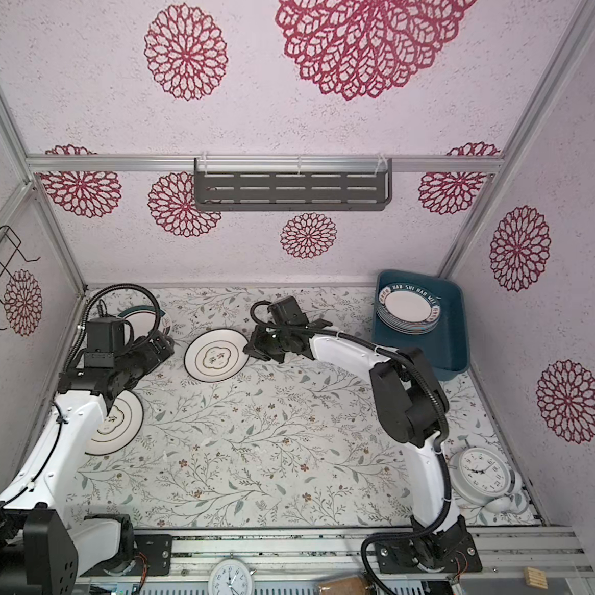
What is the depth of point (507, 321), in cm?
98.8
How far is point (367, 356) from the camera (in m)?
0.622
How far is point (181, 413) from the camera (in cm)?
96.0
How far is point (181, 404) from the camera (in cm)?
97.5
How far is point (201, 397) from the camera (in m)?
0.987
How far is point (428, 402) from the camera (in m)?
0.581
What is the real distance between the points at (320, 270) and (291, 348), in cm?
54.1
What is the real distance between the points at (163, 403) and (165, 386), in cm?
5.0
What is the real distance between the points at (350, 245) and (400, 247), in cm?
15.8
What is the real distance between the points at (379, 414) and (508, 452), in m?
0.576
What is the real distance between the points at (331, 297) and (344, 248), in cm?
15.7
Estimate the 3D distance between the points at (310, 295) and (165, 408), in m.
0.575
